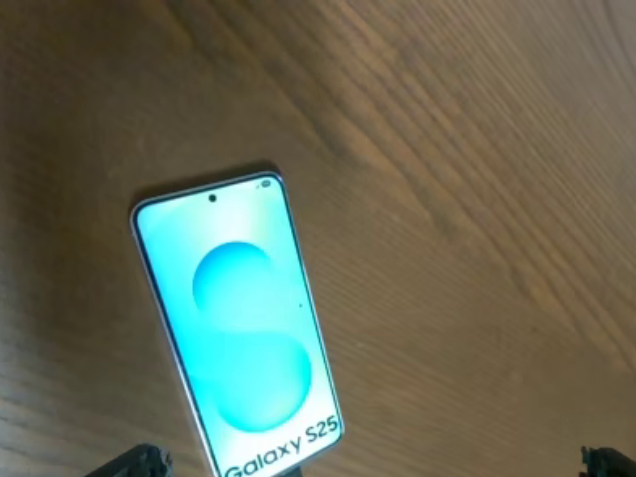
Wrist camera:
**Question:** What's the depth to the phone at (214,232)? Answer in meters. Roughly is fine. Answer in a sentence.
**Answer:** Along the camera's viewing axis, the phone at (214,232) is 0.23 meters out.

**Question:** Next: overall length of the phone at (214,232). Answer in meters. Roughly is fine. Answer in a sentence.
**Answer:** At full length, the phone at (214,232) measures close to 0.14 meters.

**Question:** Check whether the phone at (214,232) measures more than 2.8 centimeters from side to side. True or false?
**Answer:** True

